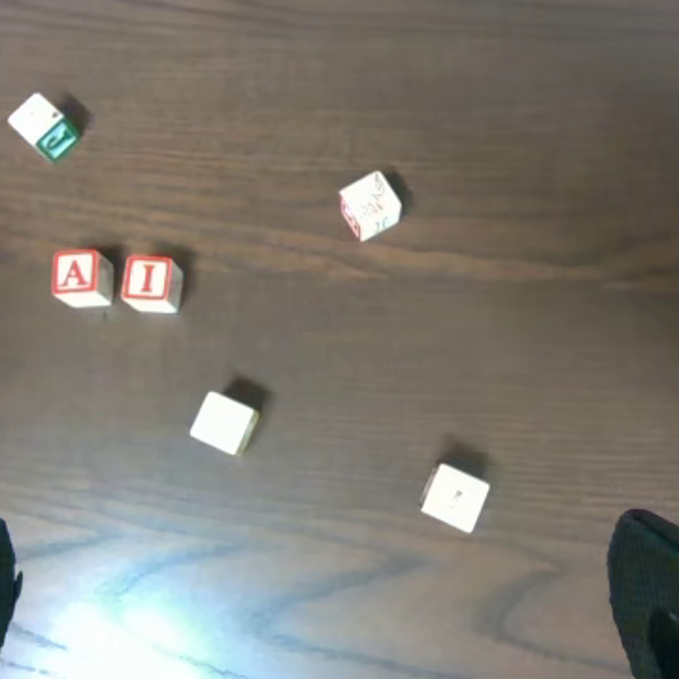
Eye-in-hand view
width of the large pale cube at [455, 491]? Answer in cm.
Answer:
roughly 3.3 cm
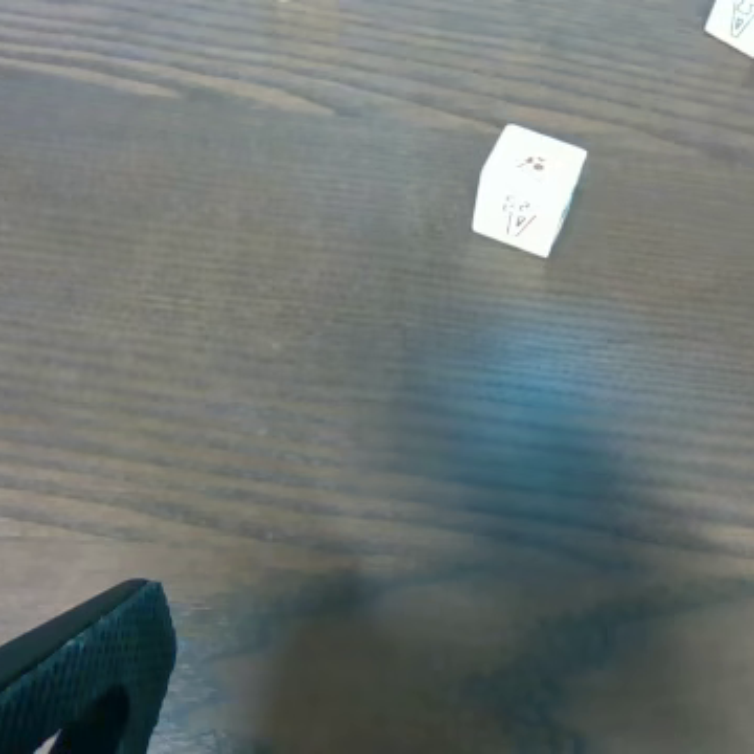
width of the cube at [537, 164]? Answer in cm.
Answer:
roughly 3.1 cm
